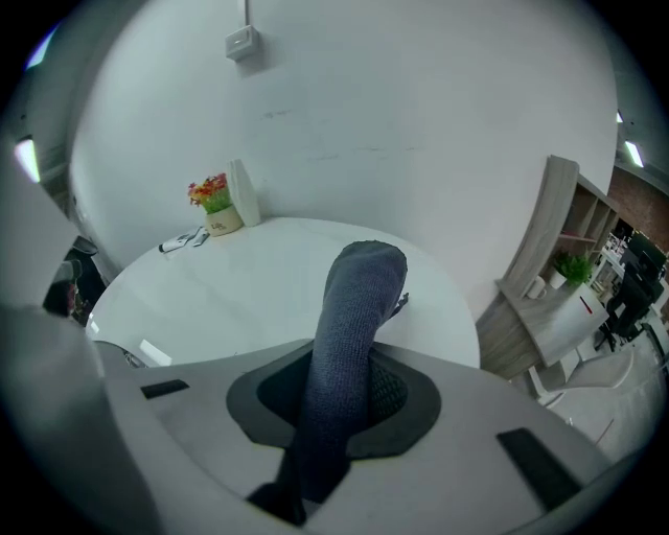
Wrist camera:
the cloth at (361,294) camera range - 95 millimeters
farther item, pixel (203,320) vs pixel (374,158) - pixel (374,158)
farther of pixel (469,348) and pixel (200,176) - pixel (200,176)
proximity winner pixel (325,409) vs pixel (407,171) - pixel (325,409)
pixel (325,409) → the cloth at (361,294) length - 66 millimeters
pixel (326,254) depth from viewpoint - 308 millimeters
pixel (200,176) / pixel (326,254) distance - 604 millimeters
